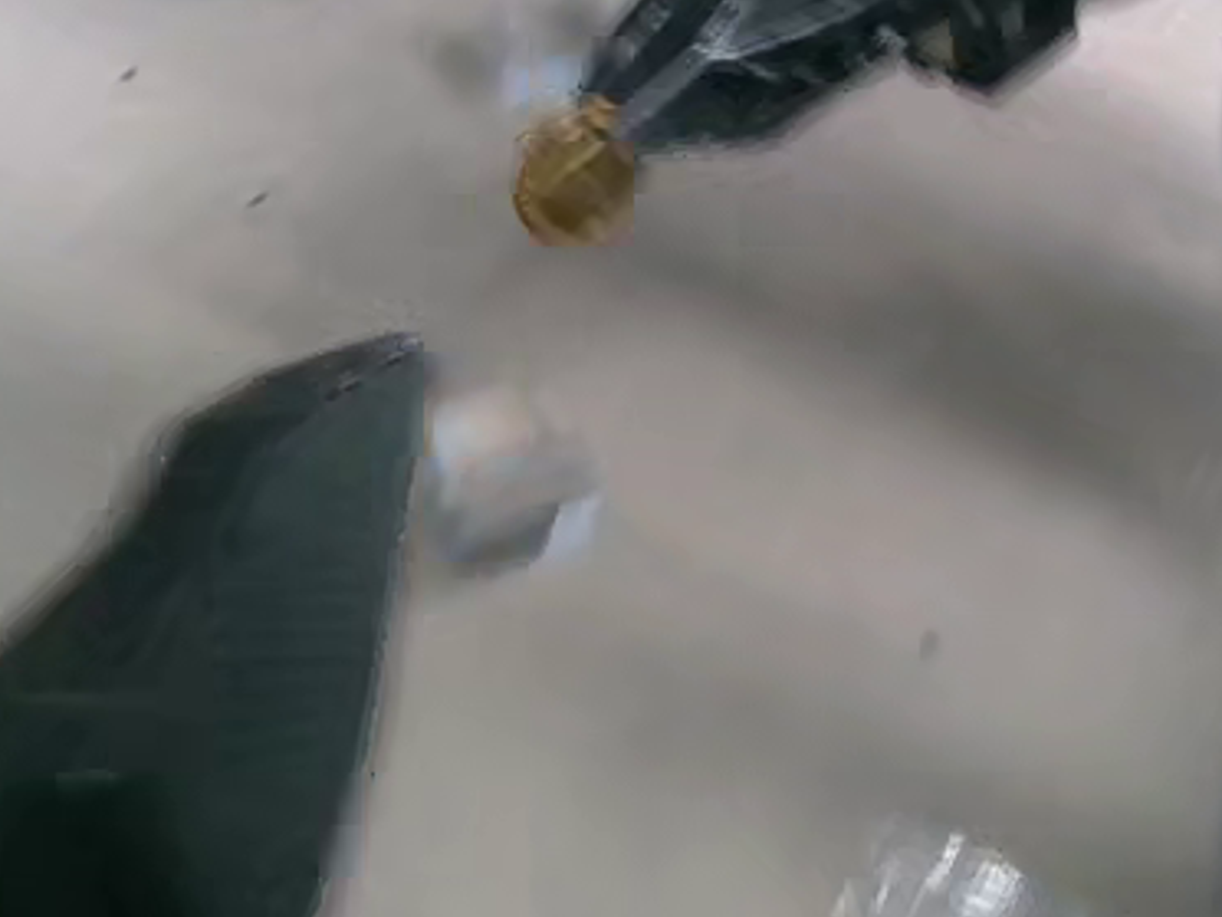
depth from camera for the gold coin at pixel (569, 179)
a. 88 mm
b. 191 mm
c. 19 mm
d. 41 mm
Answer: b. 191 mm
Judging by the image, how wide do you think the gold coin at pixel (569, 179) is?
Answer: 17 mm.
